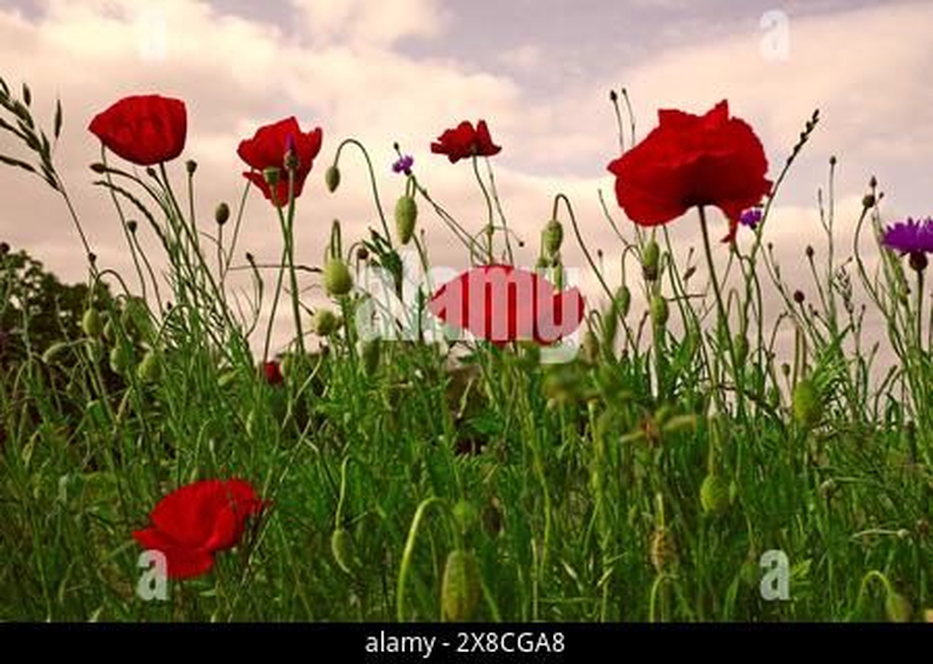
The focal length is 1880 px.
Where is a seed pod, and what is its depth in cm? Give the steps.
Location: (461, 586)
Edges: (459, 621), (461, 550)
Apparent size = sqrt((461 - 459)^2 + (621 - 550)^2) = 71 px
Physical size ≈ 2.6 cm
Distance from the camera = focal length * physical size / apparent size = 1880 * 2.6 / 71 = 68.8 cm
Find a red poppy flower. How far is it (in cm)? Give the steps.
Location: (693, 169)
Edges: (616, 183), (764, 154)
Apparent size = sqrt((764 - 616)^2 + (183 - 154)^2) = 151 px
Physical size ≈ 6.8 cm
Distance from the camera = focal length * physical size / apparent size = 1880 * 6.8 / 151 = 84.7 cm
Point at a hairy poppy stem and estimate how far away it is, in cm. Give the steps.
Location: (718, 299)
Edges: (699, 206), (741, 401)
Apparent size = sqrt((741 - 699)^2 + (401 - 206)^2) = 199 px
Physical size ≈ 9.2 cm
Distance from the camera = focal length * physical size / apparent size = 1880 * 9.2 / 199 = 86.9 cm
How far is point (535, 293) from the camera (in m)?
0.823
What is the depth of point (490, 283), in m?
0.819
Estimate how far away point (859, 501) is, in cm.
109.5
